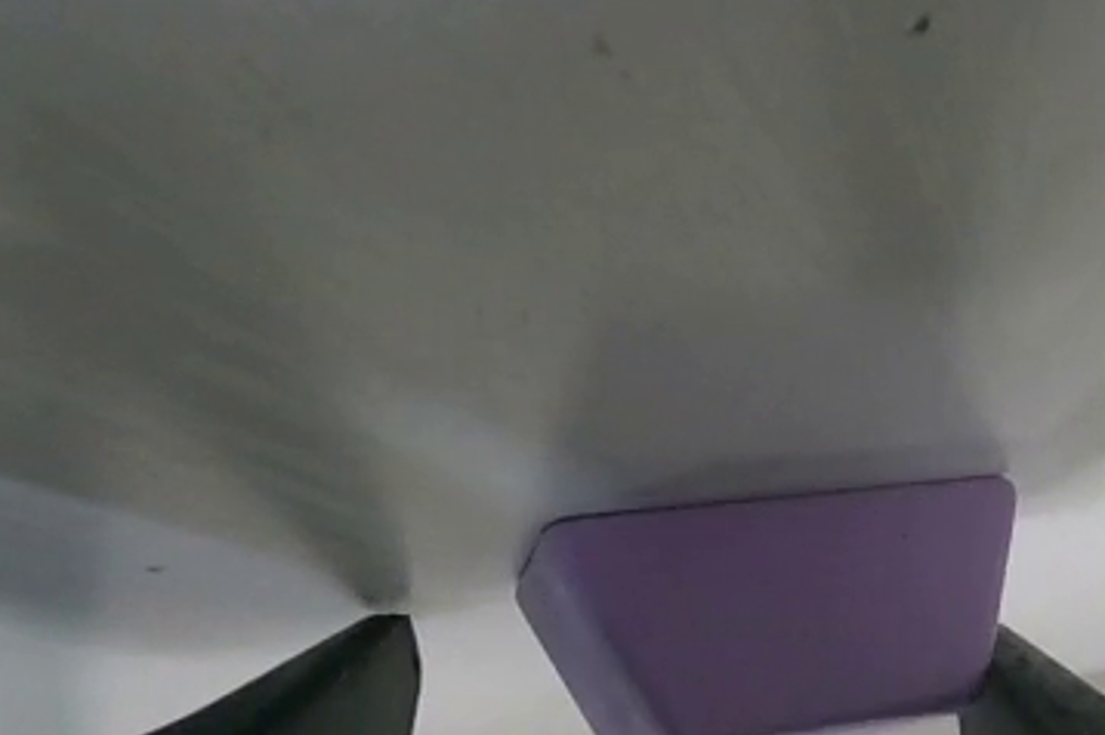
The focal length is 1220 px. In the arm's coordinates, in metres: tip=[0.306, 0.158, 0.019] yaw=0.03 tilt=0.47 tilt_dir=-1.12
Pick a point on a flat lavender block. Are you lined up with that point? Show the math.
Flat lavender block: pixel (779, 606)
Where the gripper would land: (666, 569)
Gap right in the picture ≈ 0.011 m
Gap up in the picture ≈ 0.030 m (measured in the arm's xy plane; from this camera angle, the point appears below the landing spot)
Picture right, in the arm's axes = (cos(yaw), sin(yaw)) = (cos(0.03), sin(0.03)) = (1.000, 0.030)
Picture up, in the arm's axes = (-sin(yaw), cos(yaw)) = (-0.030, 1.000)
Move = gap right × picture right + gap up × picture up = 0.011 × (1.000, 0.030) + 0.030 × (-0.030, 1.000) = (0.010, 0.030) m
New position = tip + move = (0.306, 0.158) + (0.010, 0.030) = (0.316, 0.188) m
Length of the move = √(0.010² + 0.030²) = 0.032 m
Lined up (within 0.02 m)? 0.032 ≥ 0.02, so no
